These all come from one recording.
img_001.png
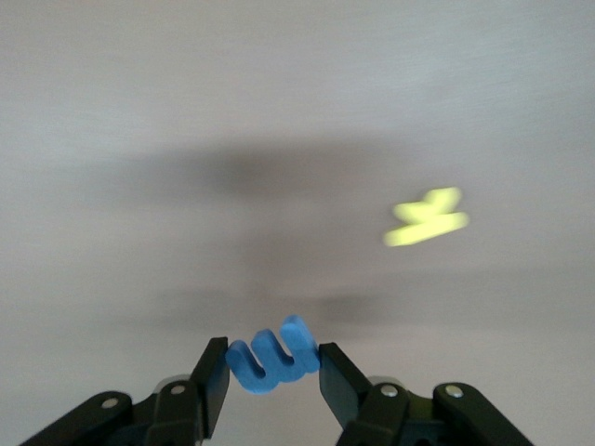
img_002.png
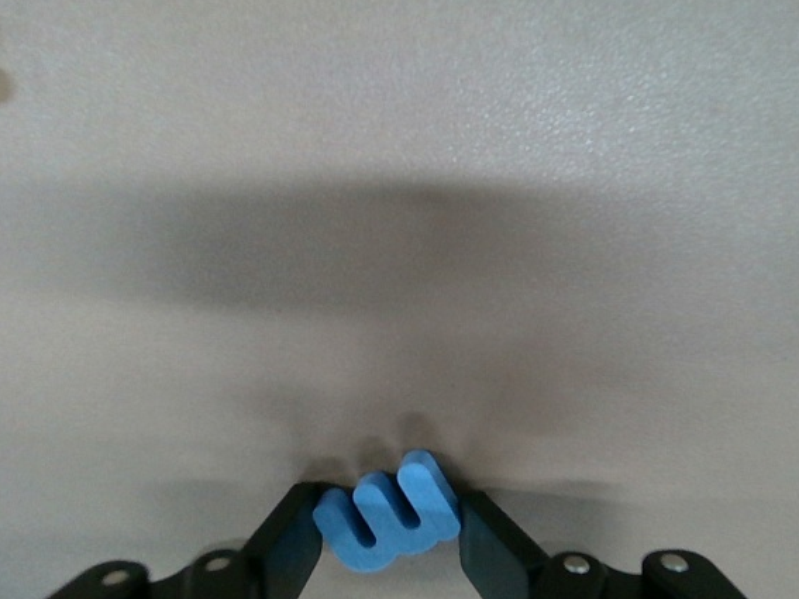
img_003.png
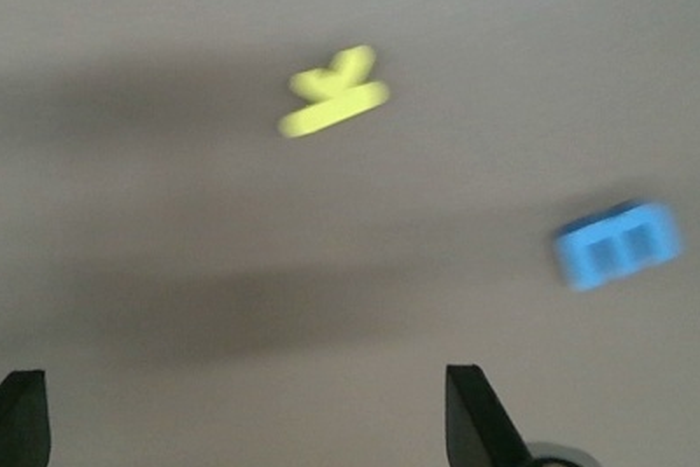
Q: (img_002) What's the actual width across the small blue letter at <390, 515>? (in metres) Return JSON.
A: {"answer_m": 0.024}
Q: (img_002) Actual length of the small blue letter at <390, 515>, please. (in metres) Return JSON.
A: {"answer_m": 0.036}
